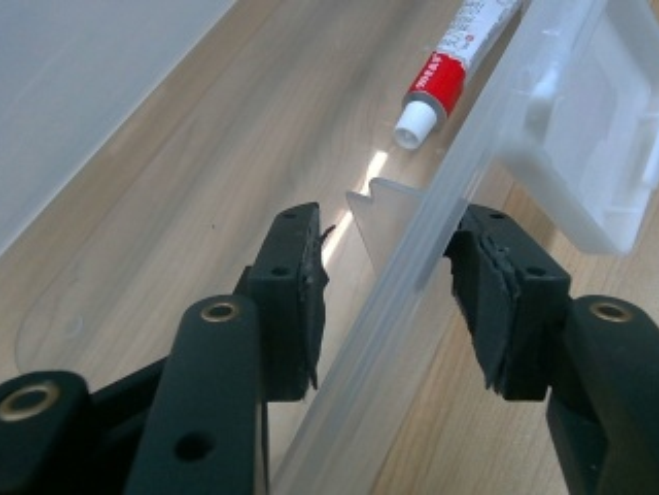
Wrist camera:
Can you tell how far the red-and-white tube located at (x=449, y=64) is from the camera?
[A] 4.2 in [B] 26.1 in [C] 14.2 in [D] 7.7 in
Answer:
[D] 7.7 in
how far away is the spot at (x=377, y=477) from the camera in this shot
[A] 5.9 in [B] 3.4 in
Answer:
[A] 5.9 in
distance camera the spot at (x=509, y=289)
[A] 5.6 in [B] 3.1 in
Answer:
[B] 3.1 in
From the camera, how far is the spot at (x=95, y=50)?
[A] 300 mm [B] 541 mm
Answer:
[A] 300 mm
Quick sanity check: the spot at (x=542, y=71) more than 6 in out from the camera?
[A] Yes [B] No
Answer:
[B] No
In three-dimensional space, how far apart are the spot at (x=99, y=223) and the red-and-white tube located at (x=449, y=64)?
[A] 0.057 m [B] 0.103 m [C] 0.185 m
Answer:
[C] 0.185 m
